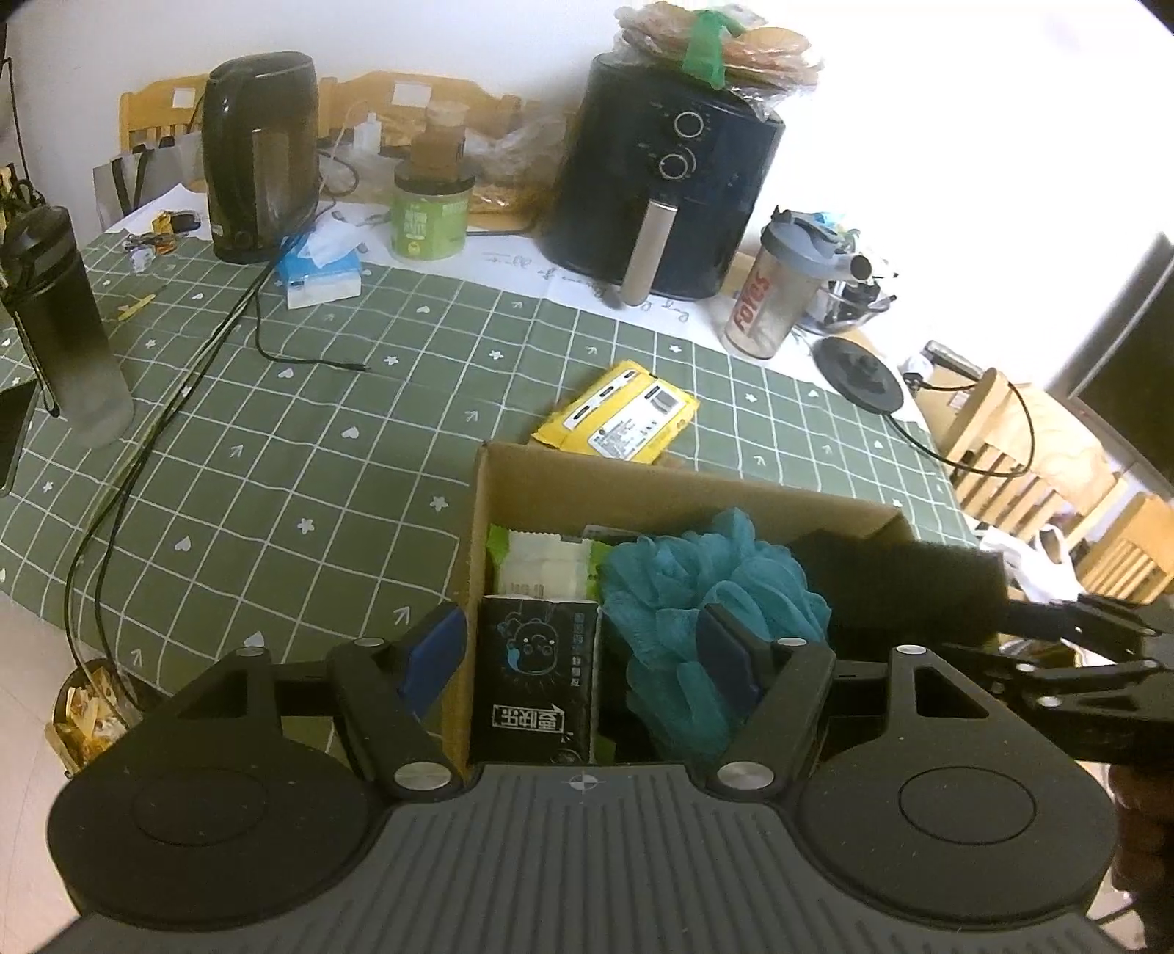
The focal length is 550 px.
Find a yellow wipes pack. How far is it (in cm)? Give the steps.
Position in the image: (621, 415)
Edge pixels: (582, 391), (657, 458)
Apparent size = √((657 - 582)² + (458 - 391)²) = 101 px
True size ≈ 8.9 cm
Distance from the camera = focal length · true size / apparent size = 550 · 8.9 / 101 = 48.5 cm
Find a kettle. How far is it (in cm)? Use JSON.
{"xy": [257, 155], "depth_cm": 45.6}
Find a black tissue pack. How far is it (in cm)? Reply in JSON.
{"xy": [540, 676], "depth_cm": 20.9}
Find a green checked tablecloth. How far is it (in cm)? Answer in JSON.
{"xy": [294, 441], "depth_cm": 42.6}
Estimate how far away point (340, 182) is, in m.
0.69
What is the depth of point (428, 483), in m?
0.43
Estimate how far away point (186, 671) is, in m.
0.29
